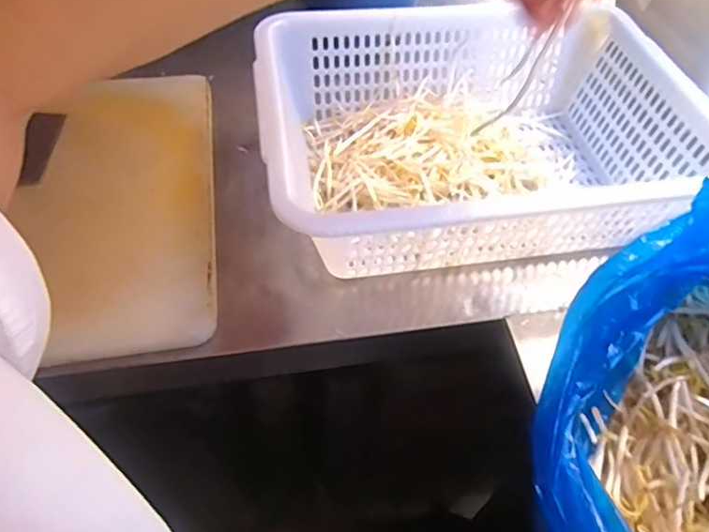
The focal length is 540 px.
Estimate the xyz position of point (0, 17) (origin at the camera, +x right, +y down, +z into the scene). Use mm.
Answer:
(-141, -99, 223)

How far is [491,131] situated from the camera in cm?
55.9

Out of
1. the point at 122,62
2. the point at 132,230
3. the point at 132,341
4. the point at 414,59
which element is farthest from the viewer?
the point at 414,59

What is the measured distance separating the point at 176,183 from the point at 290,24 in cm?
18.9

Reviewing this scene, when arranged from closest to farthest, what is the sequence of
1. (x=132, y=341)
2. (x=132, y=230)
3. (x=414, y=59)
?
(x=132, y=341), (x=132, y=230), (x=414, y=59)

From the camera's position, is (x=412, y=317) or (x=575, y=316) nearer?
(x=575, y=316)

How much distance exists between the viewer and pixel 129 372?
0.42m

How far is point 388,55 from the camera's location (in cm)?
56.9

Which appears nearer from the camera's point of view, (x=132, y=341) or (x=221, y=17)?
(x=221, y=17)

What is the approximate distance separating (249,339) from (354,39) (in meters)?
0.32

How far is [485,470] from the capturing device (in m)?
0.68

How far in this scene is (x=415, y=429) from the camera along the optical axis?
684 millimetres

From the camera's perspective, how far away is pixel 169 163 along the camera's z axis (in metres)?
0.53

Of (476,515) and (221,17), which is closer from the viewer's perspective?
(221,17)

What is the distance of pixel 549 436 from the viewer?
0.30m

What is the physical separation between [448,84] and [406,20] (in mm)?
82

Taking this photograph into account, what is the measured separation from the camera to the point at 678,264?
1.016ft

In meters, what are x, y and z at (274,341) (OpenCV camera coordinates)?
(-0.065, 0.061, 0.442)

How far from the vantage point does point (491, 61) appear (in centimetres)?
58.7

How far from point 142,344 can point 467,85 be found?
42.2 centimetres

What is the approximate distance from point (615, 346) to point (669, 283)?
48mm

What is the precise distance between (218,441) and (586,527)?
15.90 inches

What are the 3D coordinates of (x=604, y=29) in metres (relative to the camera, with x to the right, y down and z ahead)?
(0.268, -0.253, 0.578)
